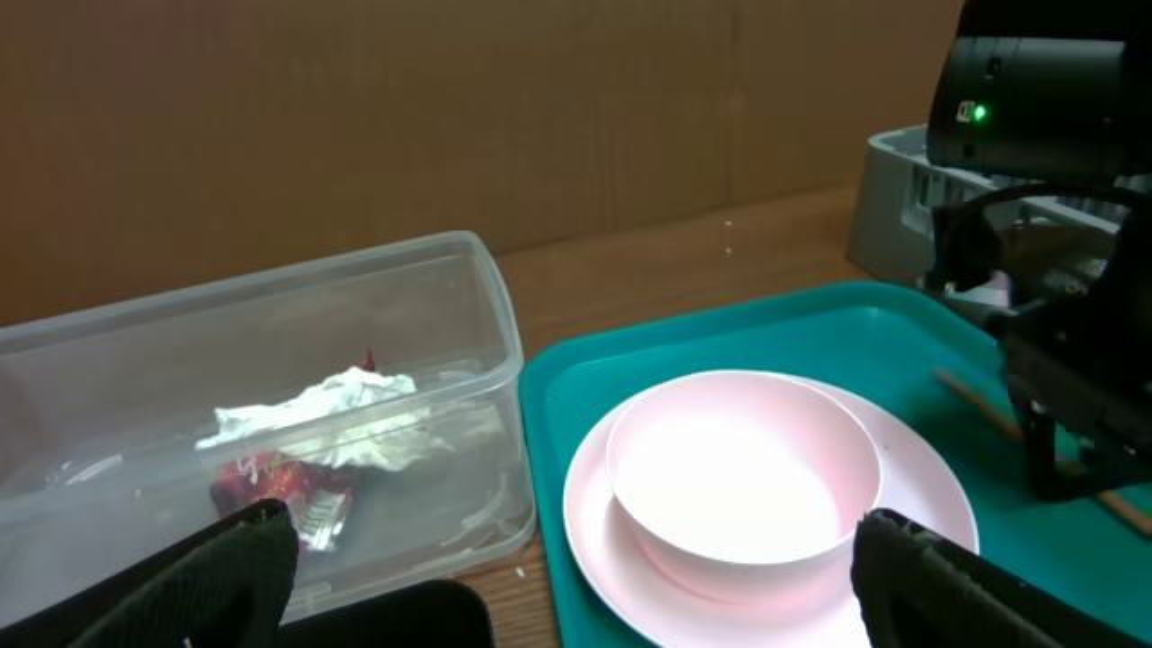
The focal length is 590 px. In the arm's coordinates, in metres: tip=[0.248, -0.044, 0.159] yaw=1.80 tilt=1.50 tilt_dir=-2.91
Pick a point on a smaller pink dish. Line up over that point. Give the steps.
Smaller pink dish: pixel (740, 472)
Going straight down, the gripper lands: below the image
Gap right in the image: about 0.071 m
Gap up in the image: about 0.161 m
Image right, in the arm's axes = (cos(yaw), sin(yaw)) = (cos(1.80), sin(1.80)) = (-0.227, 0.974)
Image up, in the arm's axes = (-sin(yaw), cos(yaw)) = (-0.974, -0.227)
Move = gap right * image right + gap up * image up = 0.071 * (-0.227, 0.974) + 0.161 * (-0.974, -0.227) = (-0.173, 0.033) m
Target = tip + move = (0.248, -0.044) + (-0.173, 0.033) = (0.075, -0.011) m
Distance to move = sqrt((-0.173)^2 + 0.033^2) = 0.176 m
Lined up already (within 0.02 m)? 0.176 >= 0.02, so no
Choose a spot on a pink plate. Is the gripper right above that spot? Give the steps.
Pink plate: pixel (918, 488)
Going straight down, the gripper lands: below the image
Gap right in the image: about 0.150 m
Gap up in the image: about 0.136 m
Image right, in the arm's axes = (cos(yaw), sin(yaw)) = (cos(1.80), sin(1.80)) = (-0.227, 0.974)
Image up, in the arm's axes = (-sin(yaw), cos(yaw)) = (-0.974, -0.227)
Move = gap right * image right + gap up * image up = 0.150 * (-0.227, 0.974) + 0.136 * (-0.974, -0.227) = (-0.167, 0.115) m
Target = tip + move = (0.248, -0.044) + (-0.167, 0.115) = (0.081, 0.071) m
Distance to move = sqrt((-0.167)^2 + 0.115^2) = 0.203 m
Lined up (within 0.02 m)? 0.203 >= 0.02, so no
